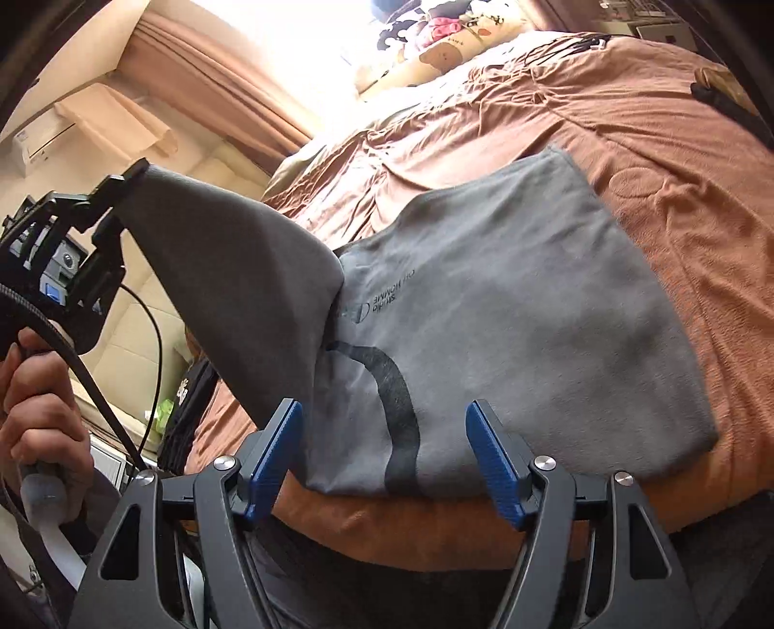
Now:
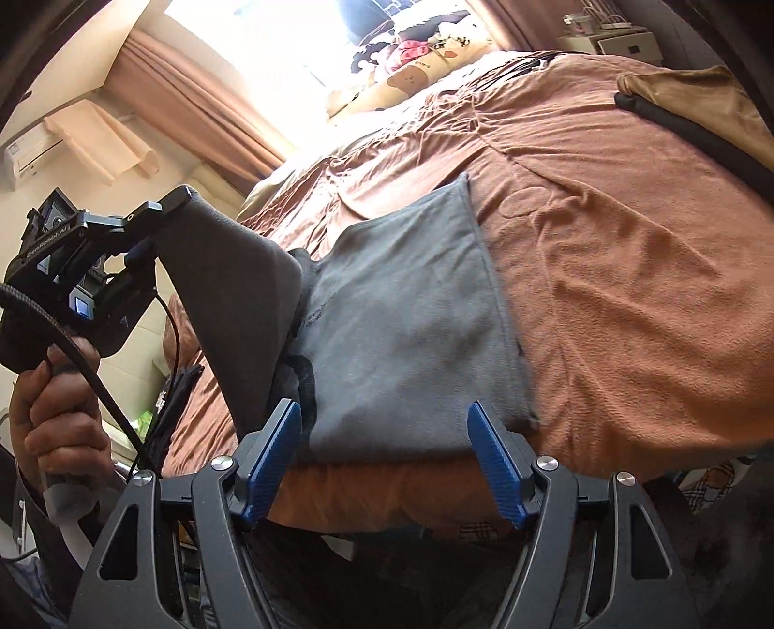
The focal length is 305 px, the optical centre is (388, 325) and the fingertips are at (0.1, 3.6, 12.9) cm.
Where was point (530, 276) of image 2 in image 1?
[667, 266]
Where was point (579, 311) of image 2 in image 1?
[724, 311]
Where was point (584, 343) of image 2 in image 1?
[734, 348]
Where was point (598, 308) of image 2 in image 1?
[741, 311]
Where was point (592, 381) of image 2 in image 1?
[750, 390]
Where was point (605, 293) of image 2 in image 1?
[744, 295]
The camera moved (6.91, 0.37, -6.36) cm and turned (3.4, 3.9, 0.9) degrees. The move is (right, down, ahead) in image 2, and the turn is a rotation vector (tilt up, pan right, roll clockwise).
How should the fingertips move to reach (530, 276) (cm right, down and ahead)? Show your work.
In image 1: (667, 266)
Lens distortion: too large to triangulate
Depth by eye ≈ 21.0 cm
Right of the camera ≈ 10.7 cm
Down from the camera ≈ -3.8 cm
Offset = (right, down, depth) - fingertips = (10.7, -3.8, 21.0) - (0.1, 3.6, 12.9) = (10.6, -7.4, 8.1) cm
If I closed now, would that point be between the fingertips? no
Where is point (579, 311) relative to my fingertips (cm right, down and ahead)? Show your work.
In image 1: (724, 311)
Lens distortion: too large to triangulate
Depth by eye ≈ 16.7 cm
Right of the camera ≈ 12.2 cm
Down from the camera ≈ -0.9 cm
Offset = (right, down, depth) - fingertips = (12.2, -0.9, 16.7) - (0.1, 3.6, 12.9) = (12.1, -4.5, 3.8) cm
If I closed now, would that point be between the fingertips? no
